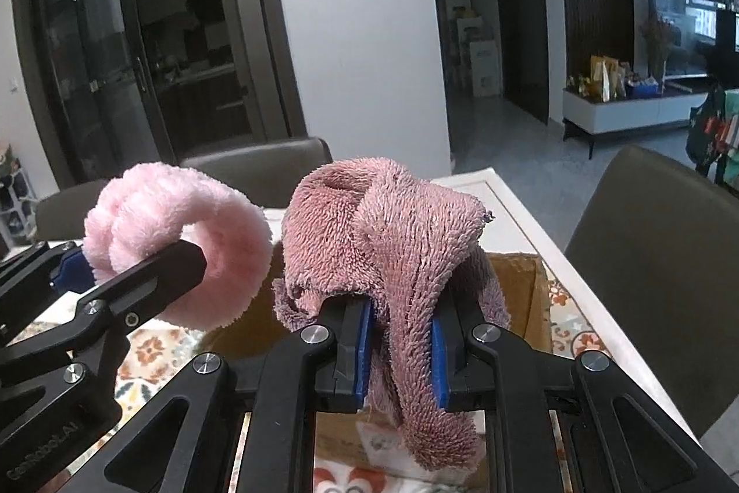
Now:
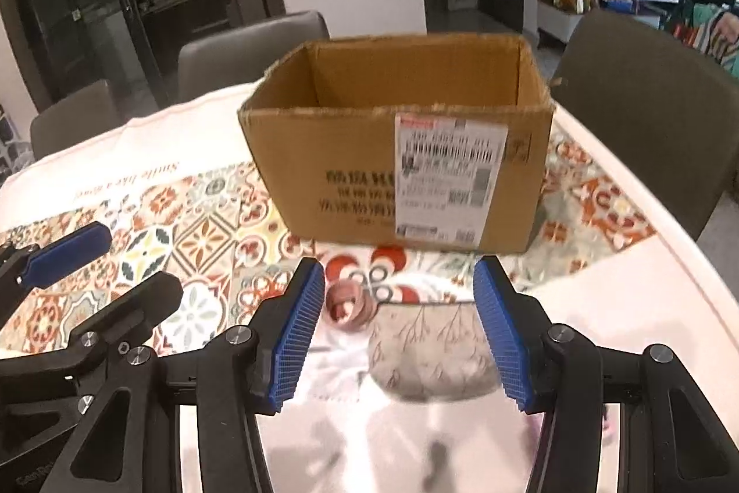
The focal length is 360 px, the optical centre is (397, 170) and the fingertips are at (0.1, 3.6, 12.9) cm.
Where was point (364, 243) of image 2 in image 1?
[343, 460]
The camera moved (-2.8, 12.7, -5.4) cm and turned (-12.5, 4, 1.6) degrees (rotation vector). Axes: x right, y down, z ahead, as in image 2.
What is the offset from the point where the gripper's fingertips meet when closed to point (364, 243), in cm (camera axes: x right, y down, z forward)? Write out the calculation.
Match in image 1: (343, 460)
Lens distortion: too large to triangulate
Estimated depth: about 32.7 cm
Right of the camera = (x - centre x) * depth / focal length = (364 - 397) * 32.7 / 360 = -3.0 cm
Down from the camera = (y - centre y) * depth / focal length = (243 - 170) * 32.7 / 360 = 6.6 cm
Offset = (right, down, depth) - fingertips = (-3.0, 6.6, 32.7) - (0.1, 3.6, 12.9) = (-3.1, 3.0, 19.8) cm
If I closed now, would that point be between the fingertips? no
